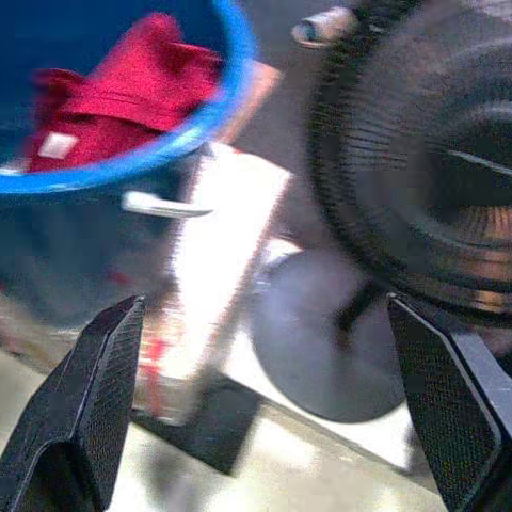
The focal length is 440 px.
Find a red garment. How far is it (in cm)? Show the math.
Pixel: (152, 80)
Opposite edges: (31, 139), (206, 49)
Size in pixels = √((206 − 31)² + (139 − 49)²) = 197 px
Physical size ≈ 17.5 cm
Depth = focal length × physical size / size in pixels = 440 × 17.5 / 197 = 39.1 cm
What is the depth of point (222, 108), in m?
0.291
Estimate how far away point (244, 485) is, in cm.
69.5
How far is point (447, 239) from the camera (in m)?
0.429
